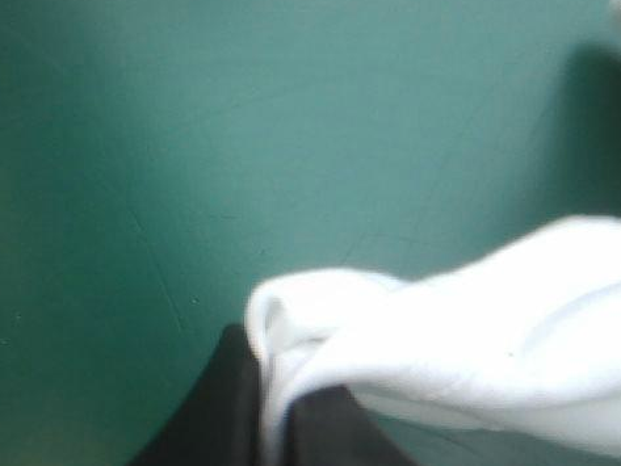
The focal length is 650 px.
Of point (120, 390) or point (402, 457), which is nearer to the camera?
point (402, 457)

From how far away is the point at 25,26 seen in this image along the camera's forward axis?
0.361 m

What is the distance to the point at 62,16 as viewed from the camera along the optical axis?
36.3 cm

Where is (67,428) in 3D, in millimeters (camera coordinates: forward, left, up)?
(305, 114, -92)

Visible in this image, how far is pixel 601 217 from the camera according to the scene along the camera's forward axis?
0.331 m

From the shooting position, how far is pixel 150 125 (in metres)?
0.344

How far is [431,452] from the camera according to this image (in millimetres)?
304

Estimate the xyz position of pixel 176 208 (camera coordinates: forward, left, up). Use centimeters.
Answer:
(33.2, 6.9, 1.3)

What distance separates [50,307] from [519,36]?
0.925ft

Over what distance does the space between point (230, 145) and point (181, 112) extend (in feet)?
0.110

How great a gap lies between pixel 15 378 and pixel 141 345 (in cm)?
6.2

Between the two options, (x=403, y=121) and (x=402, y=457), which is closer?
(x=402, y=457)

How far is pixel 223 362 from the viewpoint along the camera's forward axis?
100 millimetres

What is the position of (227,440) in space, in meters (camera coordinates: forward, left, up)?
(0.080, 0.010, -0.025)

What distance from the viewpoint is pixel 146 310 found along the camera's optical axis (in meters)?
0.319

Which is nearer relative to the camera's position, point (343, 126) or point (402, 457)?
point (402, 457)

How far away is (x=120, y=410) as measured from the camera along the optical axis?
30.8 centimetres

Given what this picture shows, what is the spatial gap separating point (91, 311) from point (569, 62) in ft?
0.912

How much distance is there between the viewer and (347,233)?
1.081ft

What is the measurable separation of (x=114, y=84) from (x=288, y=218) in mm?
124

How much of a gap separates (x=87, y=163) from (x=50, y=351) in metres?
0.099
